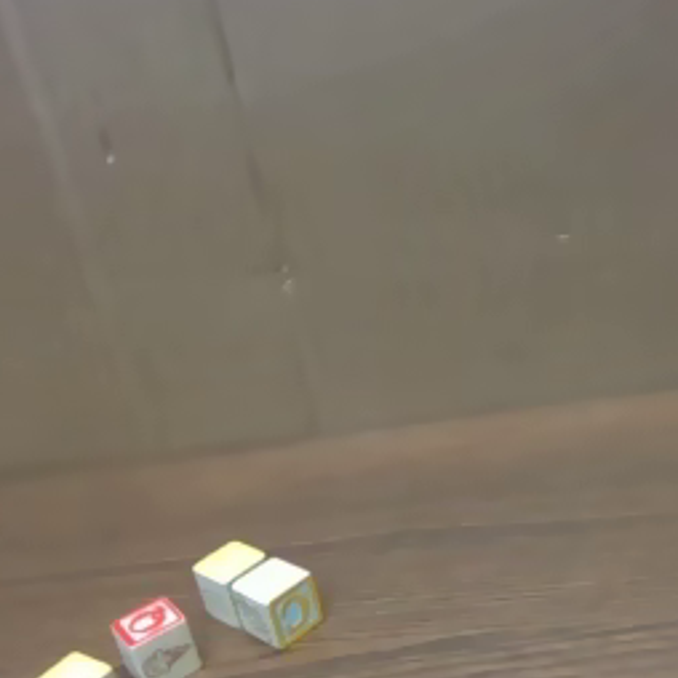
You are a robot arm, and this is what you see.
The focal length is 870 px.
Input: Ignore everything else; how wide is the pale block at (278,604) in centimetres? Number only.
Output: 4.1
